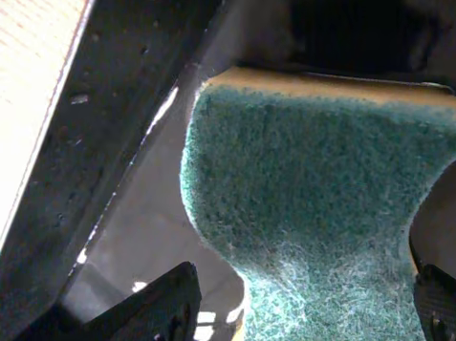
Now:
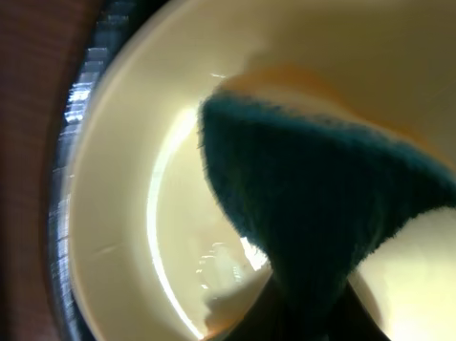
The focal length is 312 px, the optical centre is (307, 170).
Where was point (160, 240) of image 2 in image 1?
out of view
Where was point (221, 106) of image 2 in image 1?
moved
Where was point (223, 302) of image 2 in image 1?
out of view
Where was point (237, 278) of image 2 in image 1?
out of view
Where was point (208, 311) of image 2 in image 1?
out of view
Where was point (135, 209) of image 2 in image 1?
out of view
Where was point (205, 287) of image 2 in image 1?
out of view
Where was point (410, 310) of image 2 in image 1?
out of view
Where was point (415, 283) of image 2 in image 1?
out of view
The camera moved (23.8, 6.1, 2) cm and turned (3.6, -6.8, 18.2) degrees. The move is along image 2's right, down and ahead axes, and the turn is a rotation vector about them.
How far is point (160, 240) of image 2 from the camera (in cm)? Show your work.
Match in image 1: out of view, so can't triangulate
Estimated depth ≈ 10.5 cm
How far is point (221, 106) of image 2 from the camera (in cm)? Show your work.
Match in image 1: it moved, so can't triangulate
Estimated depth ≈ 8.7 cm
